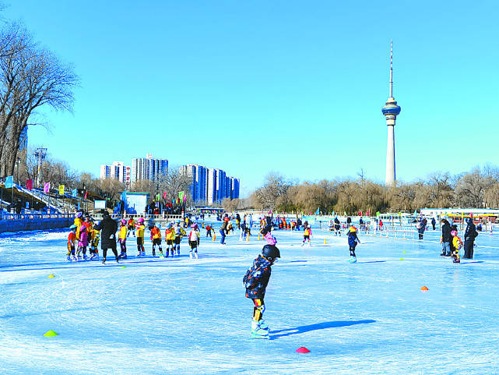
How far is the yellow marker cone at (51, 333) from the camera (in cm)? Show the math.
Endpoints: (43, 334), (58, 334)
True size ≈ 19.2 cm
Apparent size = 58 - 43 = 15 px
Focal length ≈ 440 px
Distance from the camera = focal length * true size / apparent size = 440 * 19.2 / 15 = 563.2 cm
